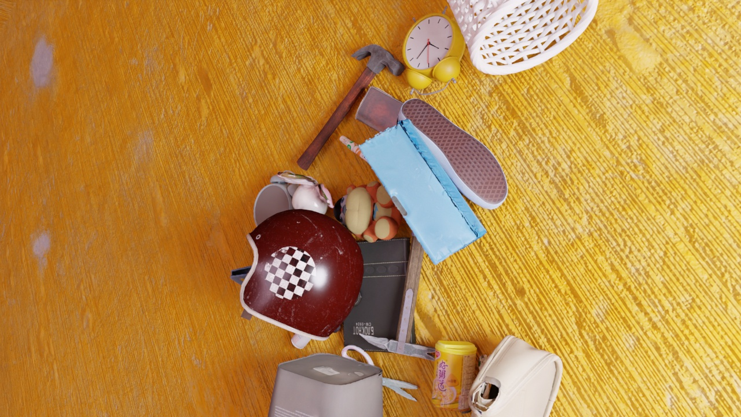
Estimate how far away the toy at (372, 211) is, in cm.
99.1
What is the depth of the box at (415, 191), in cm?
87.2
